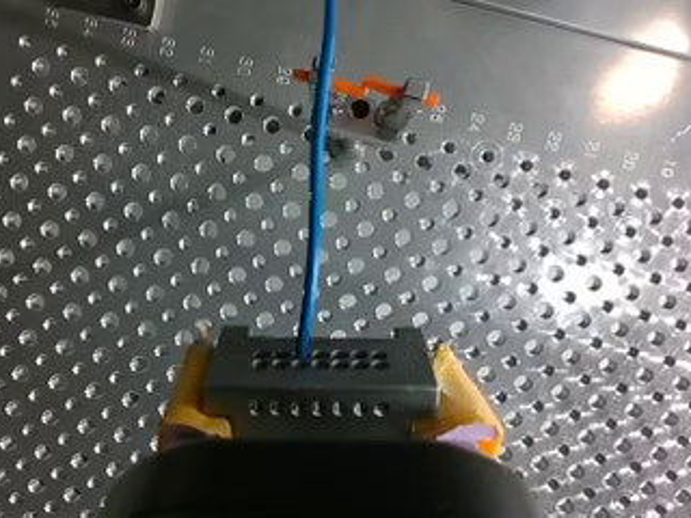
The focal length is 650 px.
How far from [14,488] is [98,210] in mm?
160

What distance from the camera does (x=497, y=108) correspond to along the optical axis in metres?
0.335

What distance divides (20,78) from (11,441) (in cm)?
19.3

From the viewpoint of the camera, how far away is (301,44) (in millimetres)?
329

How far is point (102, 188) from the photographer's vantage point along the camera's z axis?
33.2cm

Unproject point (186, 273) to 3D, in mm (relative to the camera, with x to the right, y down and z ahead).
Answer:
(-83, 7, 337)

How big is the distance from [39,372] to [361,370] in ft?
0.912

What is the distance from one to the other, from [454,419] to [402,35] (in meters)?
0.256

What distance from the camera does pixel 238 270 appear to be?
33.8 centimetres

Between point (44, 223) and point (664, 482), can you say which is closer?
point (44, 223)

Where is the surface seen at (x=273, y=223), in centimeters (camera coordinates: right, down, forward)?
(-3.8, -1.9, 33.6)

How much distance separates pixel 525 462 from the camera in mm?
352

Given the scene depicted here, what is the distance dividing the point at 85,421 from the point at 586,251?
11.04 inches

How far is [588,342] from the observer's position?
348mm

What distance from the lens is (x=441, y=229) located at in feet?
1.113

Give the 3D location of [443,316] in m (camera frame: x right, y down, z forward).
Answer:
(0.051, 0.030, 0.343)

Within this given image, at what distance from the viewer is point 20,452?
0.343 metres

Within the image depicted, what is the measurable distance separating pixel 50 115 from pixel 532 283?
0.263m

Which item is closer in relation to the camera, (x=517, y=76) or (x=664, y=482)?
(x=517, y=76)

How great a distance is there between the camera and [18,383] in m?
0.339
